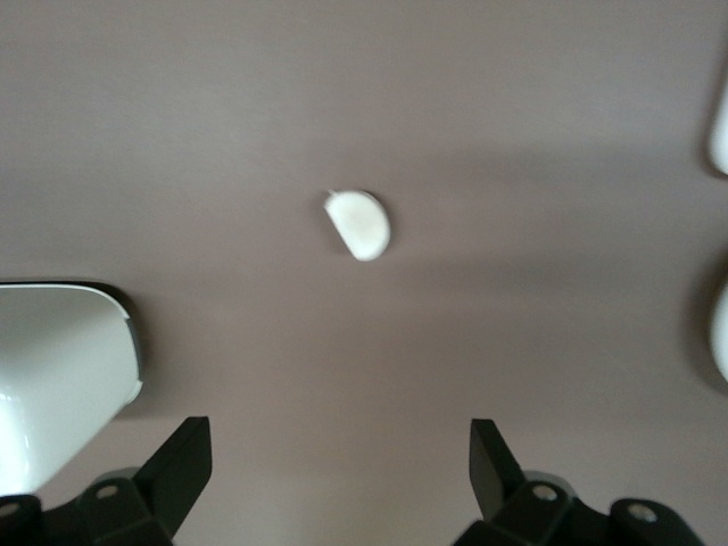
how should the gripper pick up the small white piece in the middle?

gently, with a light pinch

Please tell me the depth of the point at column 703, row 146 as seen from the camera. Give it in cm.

About 39.2 cm.

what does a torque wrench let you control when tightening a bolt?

how much torque is applied

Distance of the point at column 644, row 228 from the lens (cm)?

About 41.2 cm.

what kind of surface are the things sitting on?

They're on a plain, smooth grey-brown surface.

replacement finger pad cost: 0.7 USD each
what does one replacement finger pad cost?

Each replacement finger pad costs 0.7 USD.

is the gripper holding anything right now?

no, it's empty

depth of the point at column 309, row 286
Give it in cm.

About 43.1 cm.

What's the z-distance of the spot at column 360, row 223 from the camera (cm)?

About 37.6 cm.

